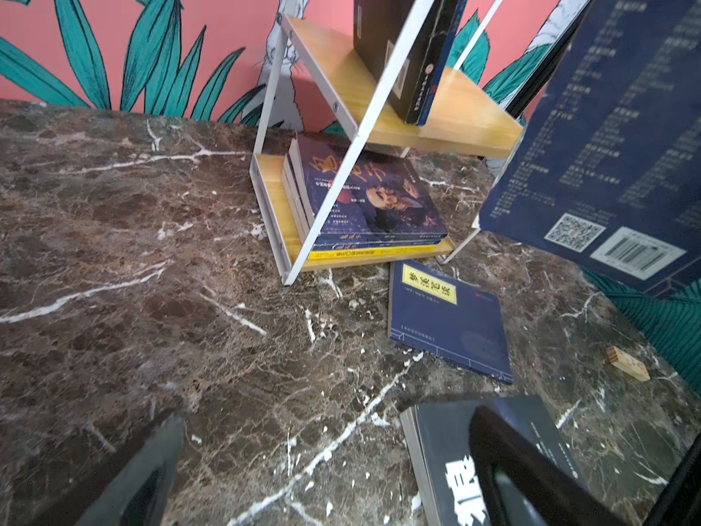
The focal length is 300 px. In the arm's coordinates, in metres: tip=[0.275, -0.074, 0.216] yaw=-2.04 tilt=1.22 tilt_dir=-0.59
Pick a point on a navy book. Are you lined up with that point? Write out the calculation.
Navy book: at (639, 136)
Spot straight below the gripper: (237, 494)
Offset right in the picture ≈ 0.155 m
Offset up in the picture ≈ 0.122 m
Picture right, in the arm's axes = (cos(yaw), sin(yaw)) = (cos(-2.04), sin(-2.04)) = (-0.452, -0.892)
Picture up, in the arm's axes = (-sin(yaw), cos(yaw)) = (0.892, -0.452)
Move = offset right × picture right + offset up × picture up = 0.155 × (-0.452, -0.892) + 0.122 × (0.892, -0.452) = (0.039, -0.193) m
New position = tip + move = (0.275, -0.074) + (0.039, -0.193) = (0.314, -0.267) m
Distance to move = √(0.039² + (-0.193)²) = 0.197 m
Lined up (within 0.02 m)? 0.197 ≥ 0.02, so no
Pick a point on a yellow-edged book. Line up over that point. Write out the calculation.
Yellow-edged book: at (366, 252)
Spot straight below the gripper: (237, 494)
Offset right in the picture ≈ 0.119 m
Offset up in the picture ≈ 0.239 m
Picture right, in the arm's axes = (cos(yaw), sin(yaw)) = (cos(-2.04), sin(-2.04)) = (-0.452, -0.892)
Picture up, in the arm's axes = (-sin(yaw), cos(yaw)) = (0.892, -0.452)
Move = offset right × picture right + offset up × picture up = 0.119 × (-0.452, -0.892) + 0.239 × (0.892, -0.452) = (0.159, -0.214) m
New position = tip + move = (0.275, -0.074) + (0.159, -0.214) = (0.434, -0.288) m
Distance to move = √(0.159² + (-0.214)²) = 0.267 m
Lined up before the move (within 0.02 m)? 0.267 ≥ 0.02, so no
